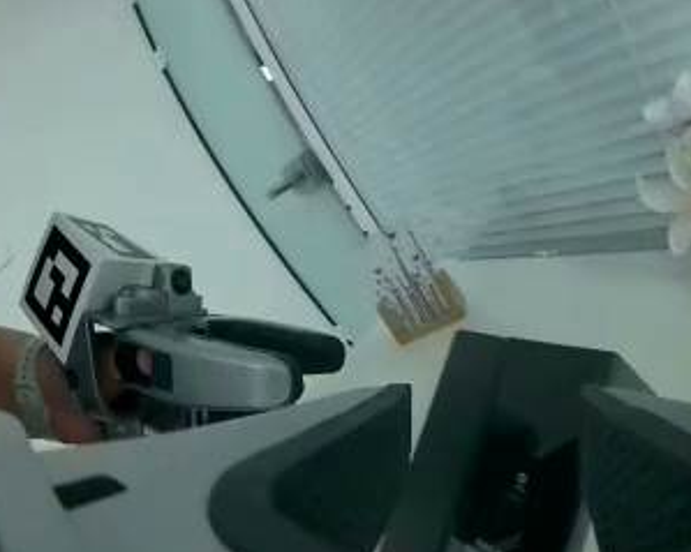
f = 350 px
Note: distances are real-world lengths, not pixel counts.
Distance from the point at (604,306) to the point at (197,12)? -> ~106.2cm
How far does the camera sit from the point at (604,306)? -> 28.2cm.
How far away from the viewer does the point at (602,98) sit? -> Looks like 24.2cm.
Compare the point at (259,102) with the point at (546,220): which one is closer to the camera? -> The point at (546,220) is closest.
